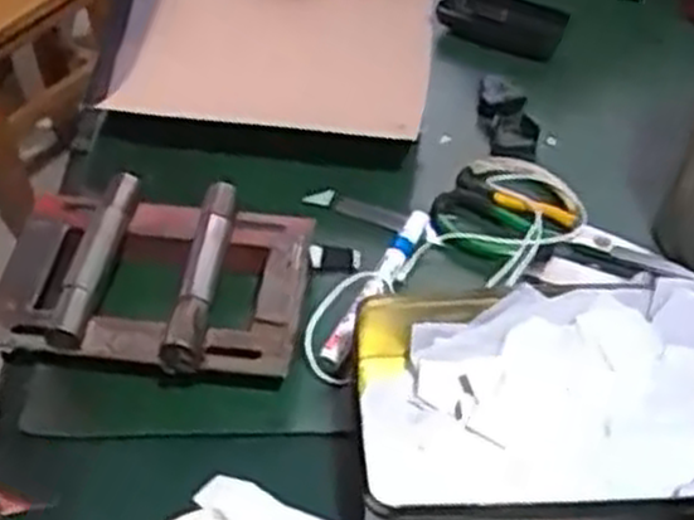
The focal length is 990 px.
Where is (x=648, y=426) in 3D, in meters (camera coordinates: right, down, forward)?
(0.175, 0.097, 0.574)

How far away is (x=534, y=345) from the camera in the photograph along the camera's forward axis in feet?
1.938

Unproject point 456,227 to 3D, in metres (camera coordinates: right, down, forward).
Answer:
(0.080, -0.023, 0.719)

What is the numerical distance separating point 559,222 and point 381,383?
0.654 feet

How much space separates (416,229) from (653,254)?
0.165 m

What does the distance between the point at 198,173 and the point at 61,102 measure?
114.5cm

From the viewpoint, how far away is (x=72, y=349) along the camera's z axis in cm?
60.6

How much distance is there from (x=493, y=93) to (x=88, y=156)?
327 mm

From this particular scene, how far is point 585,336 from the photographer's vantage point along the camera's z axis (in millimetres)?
586

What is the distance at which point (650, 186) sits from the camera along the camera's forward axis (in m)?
0.714

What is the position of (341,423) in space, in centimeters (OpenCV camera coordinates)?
(-0.3, 10.1, 60.8)

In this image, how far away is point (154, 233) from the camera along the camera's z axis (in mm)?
680

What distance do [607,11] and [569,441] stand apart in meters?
0.494

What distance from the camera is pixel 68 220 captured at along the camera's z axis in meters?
0.692

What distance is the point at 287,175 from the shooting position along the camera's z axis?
0.776 meters

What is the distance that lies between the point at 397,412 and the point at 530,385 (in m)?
0.081

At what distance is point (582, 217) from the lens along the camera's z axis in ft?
2.340

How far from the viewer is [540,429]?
56.8cm
